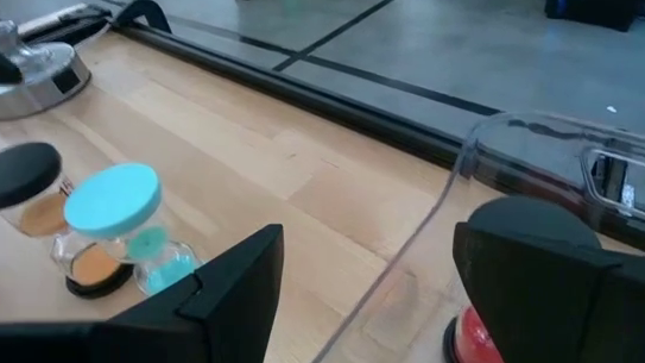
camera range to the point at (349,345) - 220 millimeters.
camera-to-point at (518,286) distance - 75 millimeters.
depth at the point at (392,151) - 333 millimeters.
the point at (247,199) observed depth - 315 millimeters.
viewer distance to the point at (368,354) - 215 millimeters.
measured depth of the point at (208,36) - 2691 millimeters.
